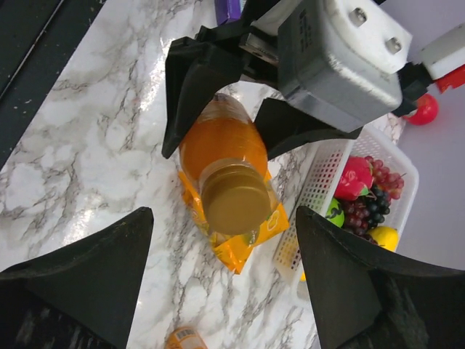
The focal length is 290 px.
Starting from the centre of the picture, which direction leads toward the white fruit basket near (331, 153), left or right?
Right
Annotating this image, I draw a line starting at the green fruit near (335, 214) and ending at the gripper. Does it head left or right?
Left
To back off from the green fruit near (335, 214), should the gripper head left or right in the camera's view?
Left
